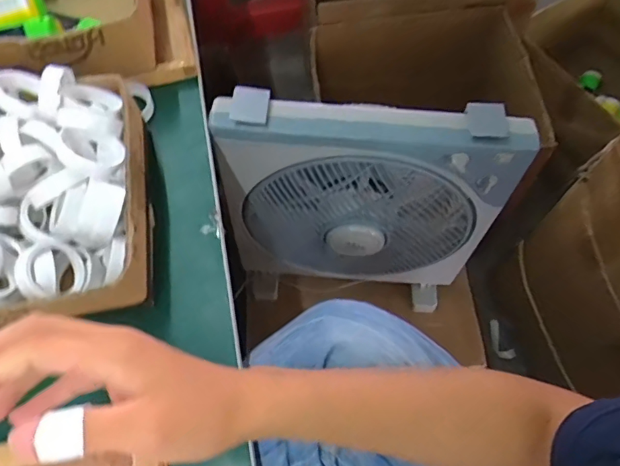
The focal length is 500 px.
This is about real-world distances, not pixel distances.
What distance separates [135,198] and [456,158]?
343 mm

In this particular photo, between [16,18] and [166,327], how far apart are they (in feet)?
1.156

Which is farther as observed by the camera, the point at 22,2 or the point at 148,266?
the point at 22,2

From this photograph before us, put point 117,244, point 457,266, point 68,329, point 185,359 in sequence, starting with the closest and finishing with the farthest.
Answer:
point 68,329
point 185,359
point 117,244
point 457,266

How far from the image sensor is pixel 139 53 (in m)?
0.532

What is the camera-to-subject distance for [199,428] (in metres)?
0.271

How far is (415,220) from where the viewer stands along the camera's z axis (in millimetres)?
671

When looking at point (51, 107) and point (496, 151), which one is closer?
point (51, 107)

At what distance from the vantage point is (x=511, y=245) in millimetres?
1072

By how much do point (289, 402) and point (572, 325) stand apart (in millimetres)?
594

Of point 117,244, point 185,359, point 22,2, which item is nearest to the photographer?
point 185,359

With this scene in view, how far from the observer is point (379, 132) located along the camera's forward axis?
550mm

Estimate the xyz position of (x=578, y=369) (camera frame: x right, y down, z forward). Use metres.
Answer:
(0.424, 0.214, 0.781)

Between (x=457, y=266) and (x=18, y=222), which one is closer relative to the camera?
(x=18, y=222)

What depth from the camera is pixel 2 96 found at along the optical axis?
431 mm

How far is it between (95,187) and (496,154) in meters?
0.419

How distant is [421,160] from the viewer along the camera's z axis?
0.568 metres

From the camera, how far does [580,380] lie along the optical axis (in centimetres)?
79.4

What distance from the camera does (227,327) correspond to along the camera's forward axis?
447 millimetres

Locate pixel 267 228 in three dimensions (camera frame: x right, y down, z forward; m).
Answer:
(-0.061, -0.007, 0.704)

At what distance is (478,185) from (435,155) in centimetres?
8.2

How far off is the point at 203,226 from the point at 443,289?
1.687 ft

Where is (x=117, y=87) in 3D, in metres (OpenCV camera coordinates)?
(-0.184, -0.139, 0.472)
